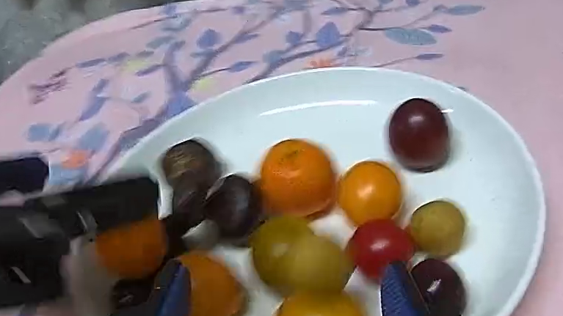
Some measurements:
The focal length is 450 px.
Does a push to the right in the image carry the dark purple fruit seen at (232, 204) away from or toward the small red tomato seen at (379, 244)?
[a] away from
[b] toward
b
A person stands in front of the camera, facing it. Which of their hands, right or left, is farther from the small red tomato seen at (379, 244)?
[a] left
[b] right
b
